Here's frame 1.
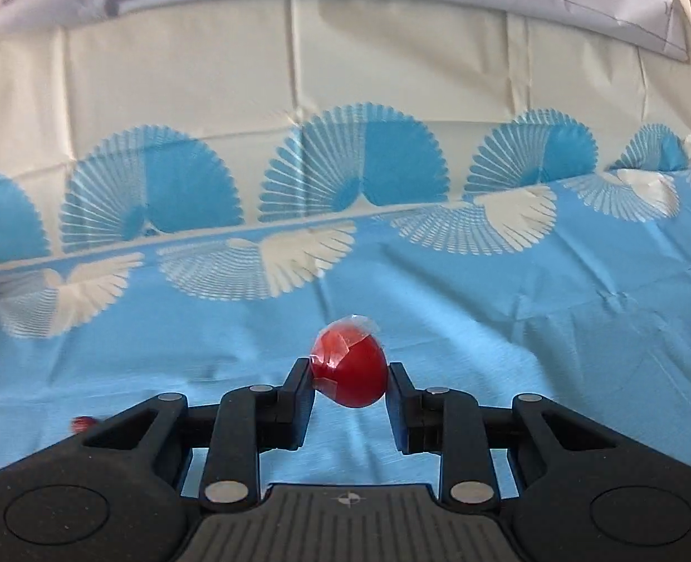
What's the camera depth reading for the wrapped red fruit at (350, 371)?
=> 13.1 centimetres
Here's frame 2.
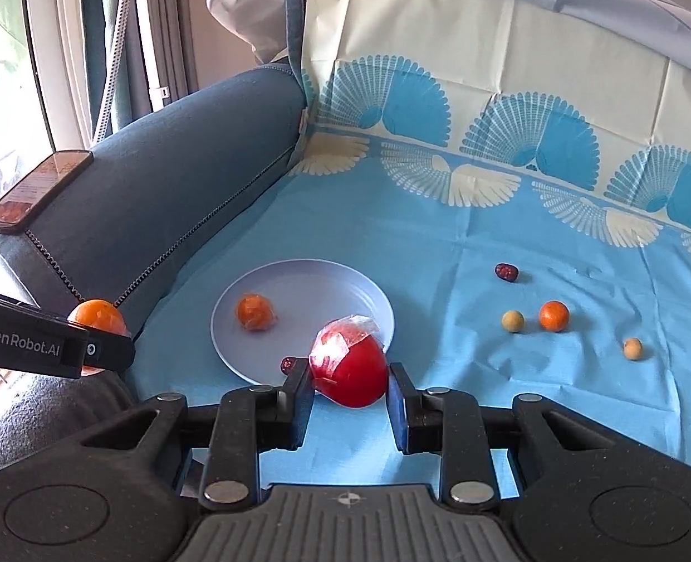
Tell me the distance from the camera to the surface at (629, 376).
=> 39.8 centimetres
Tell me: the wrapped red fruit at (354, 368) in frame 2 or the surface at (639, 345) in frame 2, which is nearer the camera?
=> the wrapped red fruit at (354, 368) in frame 2
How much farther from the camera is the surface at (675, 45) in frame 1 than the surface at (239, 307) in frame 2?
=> 7.5 centimetres
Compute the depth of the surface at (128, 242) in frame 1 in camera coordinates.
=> 52.5 centimetres
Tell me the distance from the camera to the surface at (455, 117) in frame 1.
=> 54.0 centimetres
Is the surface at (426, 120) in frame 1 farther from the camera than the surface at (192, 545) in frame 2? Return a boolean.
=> true
